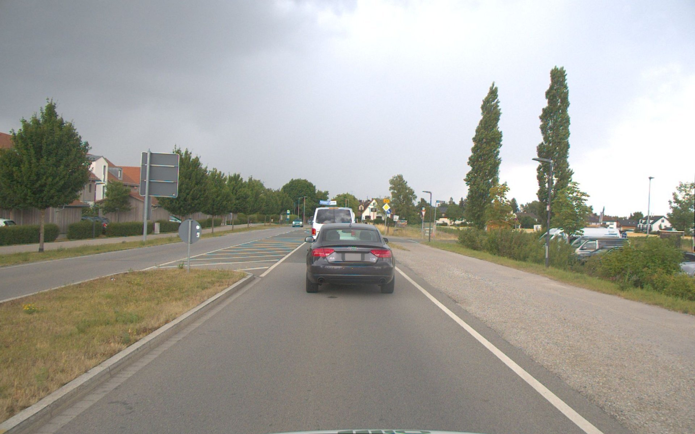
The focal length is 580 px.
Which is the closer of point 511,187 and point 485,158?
point 511,187

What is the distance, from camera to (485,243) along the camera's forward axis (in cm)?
3928

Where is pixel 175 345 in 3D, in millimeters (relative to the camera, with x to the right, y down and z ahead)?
(-2097, 1487, 6888)

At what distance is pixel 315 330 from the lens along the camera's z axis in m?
7.93

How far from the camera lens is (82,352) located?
6027mm

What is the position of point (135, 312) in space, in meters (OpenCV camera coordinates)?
(-2.96, 1.29, 7.95)

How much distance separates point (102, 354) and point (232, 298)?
504 cm

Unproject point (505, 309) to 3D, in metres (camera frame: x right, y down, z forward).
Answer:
(2.75, 1.65, 10.54)

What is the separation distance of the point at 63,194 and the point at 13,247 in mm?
7868

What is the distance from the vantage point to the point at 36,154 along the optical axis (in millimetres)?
27520

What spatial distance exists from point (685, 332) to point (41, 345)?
9.34 metres

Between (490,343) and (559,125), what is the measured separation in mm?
56470

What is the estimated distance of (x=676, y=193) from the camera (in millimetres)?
61795

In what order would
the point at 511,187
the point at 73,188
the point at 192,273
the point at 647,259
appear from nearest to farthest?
the point at 192,273, the point at 647,259, the point at 73,188, the point at 511,187

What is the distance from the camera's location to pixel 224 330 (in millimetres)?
7856

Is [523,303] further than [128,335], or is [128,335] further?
[523,303]

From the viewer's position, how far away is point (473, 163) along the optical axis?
60836mm

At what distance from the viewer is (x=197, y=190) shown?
166 ft

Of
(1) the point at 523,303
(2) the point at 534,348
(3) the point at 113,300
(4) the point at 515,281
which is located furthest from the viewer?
(4) the point at 515,281

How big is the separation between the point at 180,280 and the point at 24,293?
3.10m

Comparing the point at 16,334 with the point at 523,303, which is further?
the point at 523,303

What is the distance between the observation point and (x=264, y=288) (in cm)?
1258

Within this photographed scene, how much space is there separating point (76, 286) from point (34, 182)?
1814 cm
